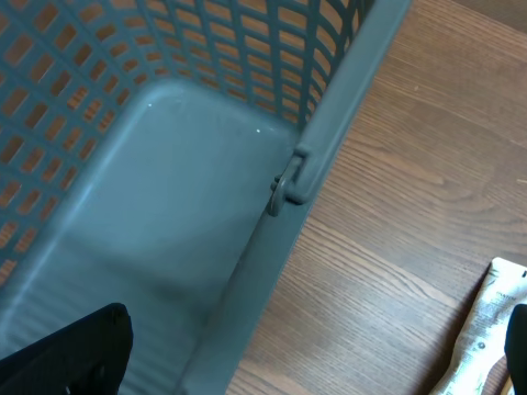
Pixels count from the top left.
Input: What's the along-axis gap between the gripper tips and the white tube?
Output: ~21.9 cm.
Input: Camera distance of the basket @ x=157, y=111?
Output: ~42.5 cm.
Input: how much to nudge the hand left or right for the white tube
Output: 20.8 cm right.
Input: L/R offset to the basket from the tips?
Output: 18.8 cm left.
